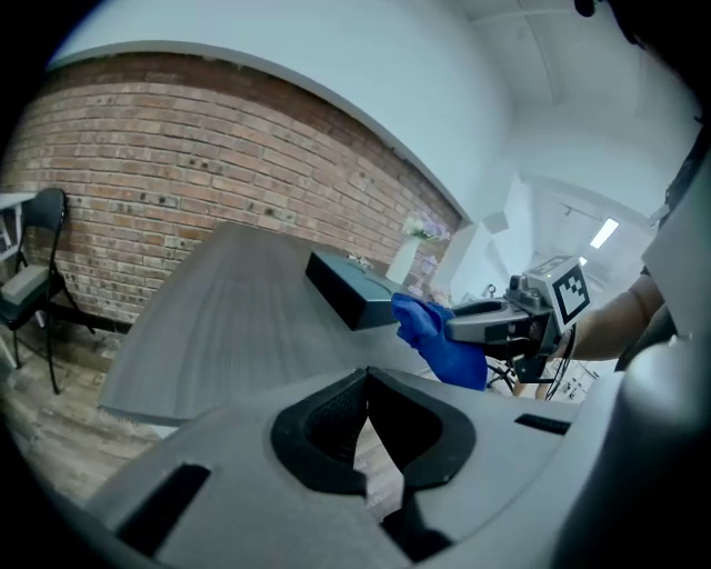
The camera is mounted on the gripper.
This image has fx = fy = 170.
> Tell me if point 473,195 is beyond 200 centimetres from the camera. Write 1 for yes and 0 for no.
0
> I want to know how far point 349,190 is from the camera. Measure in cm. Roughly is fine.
83
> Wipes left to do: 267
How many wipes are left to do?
267 wipes
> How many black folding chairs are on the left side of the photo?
One
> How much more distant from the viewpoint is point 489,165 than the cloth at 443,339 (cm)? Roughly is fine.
88
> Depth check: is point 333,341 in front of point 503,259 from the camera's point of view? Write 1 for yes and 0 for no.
1
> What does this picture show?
A wide-angle view from a gripper shows a grey table with a dark box and a vase of flowers, a brick wall behind it, and a second gripper with some blue material.
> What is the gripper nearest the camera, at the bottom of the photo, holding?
It isn't holding anything.
